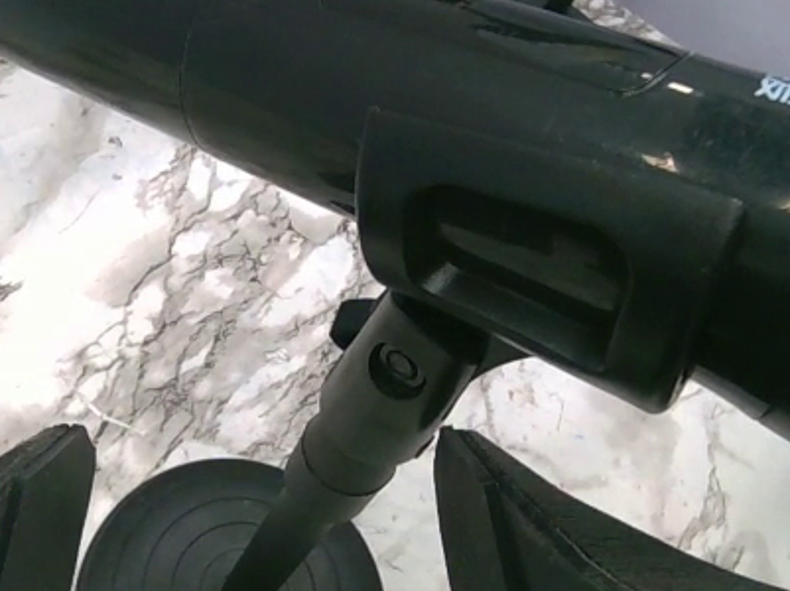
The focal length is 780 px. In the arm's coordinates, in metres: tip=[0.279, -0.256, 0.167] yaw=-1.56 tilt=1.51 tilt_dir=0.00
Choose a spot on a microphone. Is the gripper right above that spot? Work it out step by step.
Microphone: pixel (349, 46)
Where the gripper would land: (261, 448)
Error right in the image ≈ -0.005 m (as if seen from straight overhead; perspective puts the point's pixel right of the landing spot)
Error up in the image ≈ 0.020 m
Image right, in the arm's axes = (cos(yaw), sin(yaw)) = (cos(-1.56), sin(-1.56)) = (0.011, -1.000)
Image up, in the arm's axes = (-sin(yaw), cos(yaw)) = (1.000, 0.011)
Move = error right × image right + error up × image up = -0.005 × (0.011, -1.000) + 0.020 × (1.000, 0.011) = (0.020, 0.005) m
Goal = tip + move = (0.279, -0.256) + (0.020, 0.005) = (0.299, -0.251) m
Length of the move = √(0.020² + 0.005²) = 0.021 m
Lined up (within 0.02 m)? 0.021 ≥ 0.02, so no
